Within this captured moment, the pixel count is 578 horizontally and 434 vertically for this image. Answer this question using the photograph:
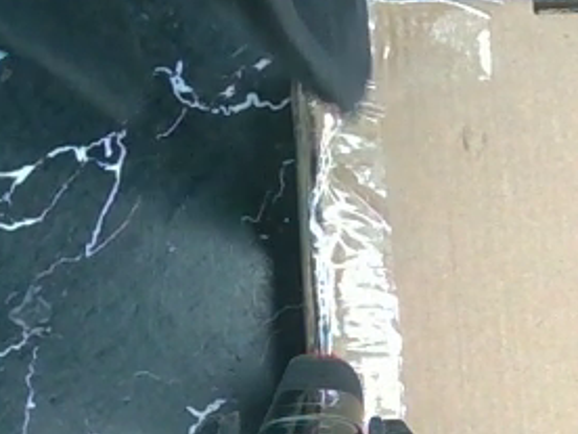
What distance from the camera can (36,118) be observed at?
0.984 ft

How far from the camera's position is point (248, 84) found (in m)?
0.306

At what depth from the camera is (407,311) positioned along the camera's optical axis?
23.4 centimetres

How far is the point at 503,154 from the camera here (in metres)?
0.243

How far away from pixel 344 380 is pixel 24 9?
113 mm

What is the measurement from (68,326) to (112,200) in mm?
42

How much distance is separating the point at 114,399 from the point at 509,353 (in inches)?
5.02

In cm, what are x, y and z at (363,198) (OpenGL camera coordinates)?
(1.9, 0.4, -23.3)

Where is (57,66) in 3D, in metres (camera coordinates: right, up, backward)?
(-0.053, 0.034, -0.222)

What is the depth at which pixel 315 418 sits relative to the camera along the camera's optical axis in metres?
0.137

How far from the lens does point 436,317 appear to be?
0.768 feet

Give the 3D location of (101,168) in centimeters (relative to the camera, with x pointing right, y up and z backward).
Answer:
(-5.9, 1.4, -29.9)

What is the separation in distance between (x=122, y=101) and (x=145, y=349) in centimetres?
8.7

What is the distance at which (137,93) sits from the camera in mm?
243

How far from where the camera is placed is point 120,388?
0.288 m

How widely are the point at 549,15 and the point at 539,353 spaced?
91 mm

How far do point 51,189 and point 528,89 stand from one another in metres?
0.151

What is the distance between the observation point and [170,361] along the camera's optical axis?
0.953ft
